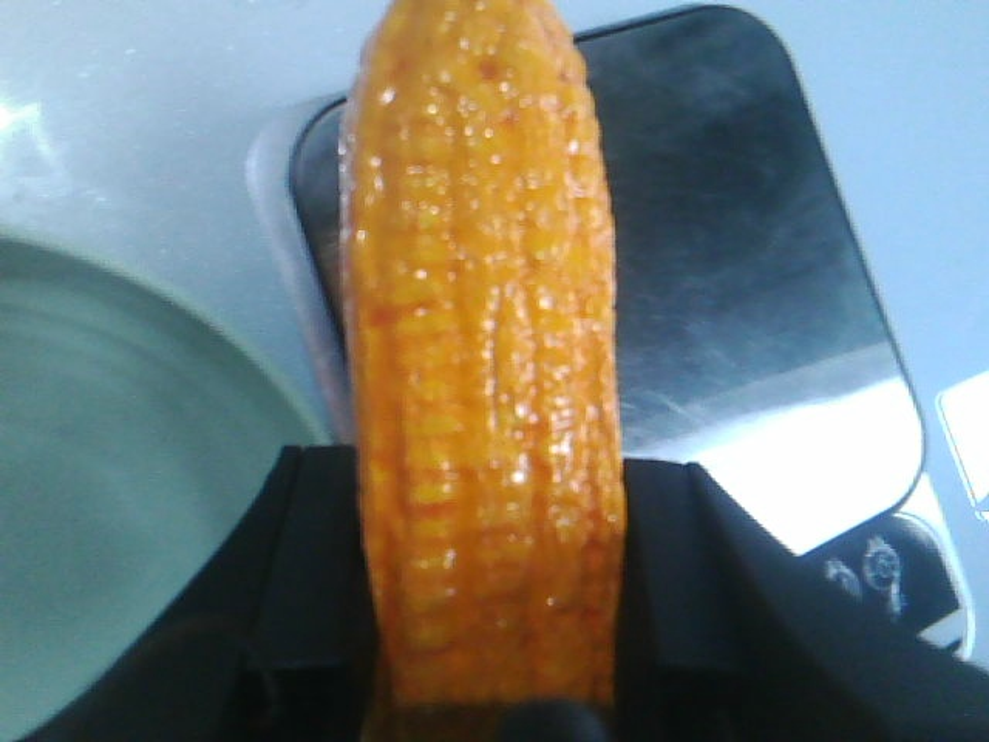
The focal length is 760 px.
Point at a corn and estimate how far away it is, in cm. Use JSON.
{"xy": [487, 401], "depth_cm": 8.8}
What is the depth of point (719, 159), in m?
0.193
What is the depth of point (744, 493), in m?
0.184
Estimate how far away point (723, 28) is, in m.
0.199
